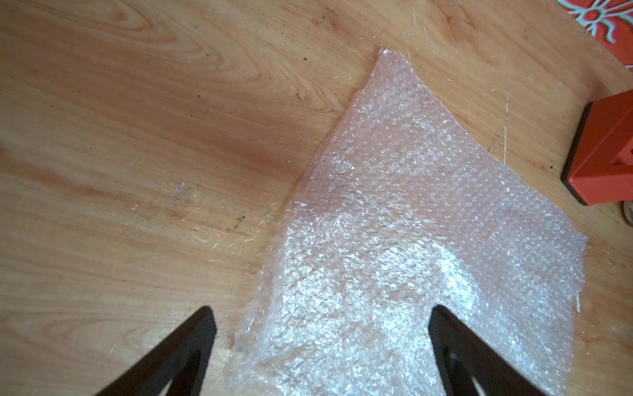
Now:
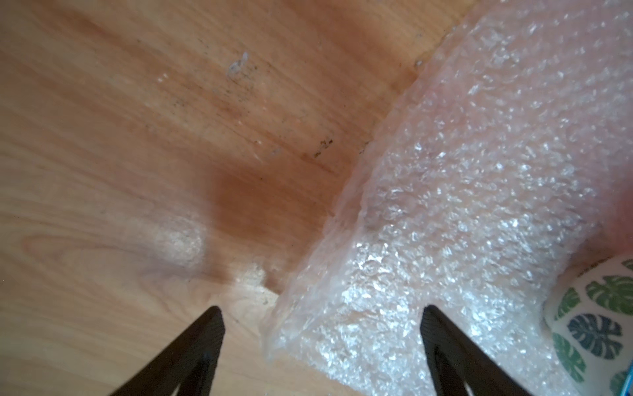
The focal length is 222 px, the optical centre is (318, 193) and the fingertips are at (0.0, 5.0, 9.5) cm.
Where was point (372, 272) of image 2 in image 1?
[301, 315]
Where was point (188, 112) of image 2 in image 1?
[151, 222]
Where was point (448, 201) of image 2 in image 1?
[340, 252]
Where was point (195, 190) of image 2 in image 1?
[159, 267]
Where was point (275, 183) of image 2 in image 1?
[211, 251]
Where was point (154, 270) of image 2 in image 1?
[134, 329]
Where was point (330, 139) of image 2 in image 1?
[242, 215]
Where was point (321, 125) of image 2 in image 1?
[235, 209]
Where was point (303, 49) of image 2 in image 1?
[216, 172]
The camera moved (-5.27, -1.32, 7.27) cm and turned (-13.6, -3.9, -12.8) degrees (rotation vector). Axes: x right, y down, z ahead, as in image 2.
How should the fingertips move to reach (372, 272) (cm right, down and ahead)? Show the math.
Match in image 1: (301, 315)
Lens distortion: small
With the camera's turn undone = (301, 315) rotated by (13.6, 3.9, 12.8) degrees = (298, 249)
Parallax in x = 298 − 372 = -74 px
Pixels from centre = 298 − 318 = -20 px
Depth = (focal length × move right − pixels from centre × move ahead) ÷ parallax = (222 × (-5.27) − (-20) × 7.27) ÷ (-74) = (-1169.94 − (-145.4)) ÷ (-74) = -1024.54 ÷ (-74) = 13.8 cm
Right of the camera ≈ 3.4 cm
Down from the camera ≈ 4.6 cm
Offset = (right, down, depth) − fingertips = (3.4, 4.6, 13.8) − (0.0, 5.0, 9.5) = (3.4, -0.4, 4.3) cm
Would the fingertips close on that exact spot? no
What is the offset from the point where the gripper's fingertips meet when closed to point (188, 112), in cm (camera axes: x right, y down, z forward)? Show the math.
Match in image 1: (151, 222)
Lens distortion: small, but non-square pixels can throw off triangulation
Estimated depth ≈ 9.4 cm
Right of the camera ≈ -5.5 cm
Down from the camera ≈ -3.2 cm
Offset = (right, down, depth) − fingertips = (-5.5, -3.2, 9.4) − (0.0, 5.0, 9.5) = (-5.5, -8.2, -0.1) cm
Would the fingertips close on that exact spot? no
